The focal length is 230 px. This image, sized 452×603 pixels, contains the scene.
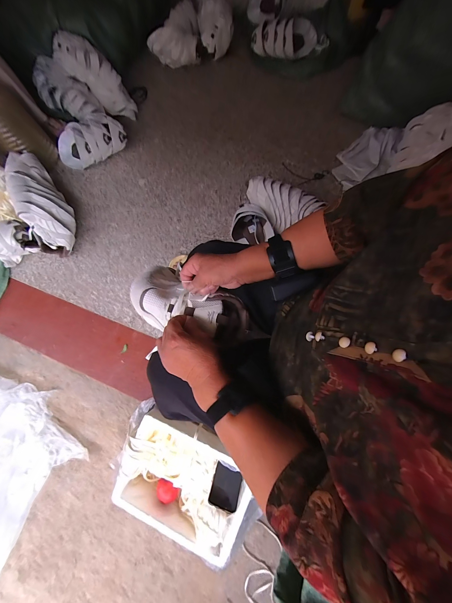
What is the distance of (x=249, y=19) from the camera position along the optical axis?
132.8cm

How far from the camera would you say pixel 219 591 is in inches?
27.82

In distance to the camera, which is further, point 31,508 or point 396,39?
point 31,508

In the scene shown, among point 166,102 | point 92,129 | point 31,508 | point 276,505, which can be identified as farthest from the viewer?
point 166,102

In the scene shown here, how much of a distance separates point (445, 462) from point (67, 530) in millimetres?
1145

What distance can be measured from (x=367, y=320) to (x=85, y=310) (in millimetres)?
981

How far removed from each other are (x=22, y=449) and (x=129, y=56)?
6.068 ft

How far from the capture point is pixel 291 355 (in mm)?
347

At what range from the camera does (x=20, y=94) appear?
1013 millimetres

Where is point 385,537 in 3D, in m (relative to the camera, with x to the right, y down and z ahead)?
(0.098, 0.146, 0.145)

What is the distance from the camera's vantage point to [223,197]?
3.342ft

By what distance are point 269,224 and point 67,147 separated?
1.051 meters

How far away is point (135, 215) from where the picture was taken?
1.037m

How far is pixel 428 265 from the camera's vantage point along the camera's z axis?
0.187 meters

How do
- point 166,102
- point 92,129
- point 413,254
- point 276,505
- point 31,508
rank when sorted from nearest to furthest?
point 413,254, point 276,505, point 31,508, point 92,129, point 166,102

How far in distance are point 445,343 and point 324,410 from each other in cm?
11.3

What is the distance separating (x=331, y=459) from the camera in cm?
19.7

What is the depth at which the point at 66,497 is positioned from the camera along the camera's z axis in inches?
31.84

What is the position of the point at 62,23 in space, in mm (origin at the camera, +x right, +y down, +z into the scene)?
(-776, -1316, 1113)

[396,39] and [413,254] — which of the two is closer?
[413,254]

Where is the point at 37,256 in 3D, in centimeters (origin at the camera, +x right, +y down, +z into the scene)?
(-80.9, -19.4, 101.0)

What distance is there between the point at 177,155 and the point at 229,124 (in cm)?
30.8
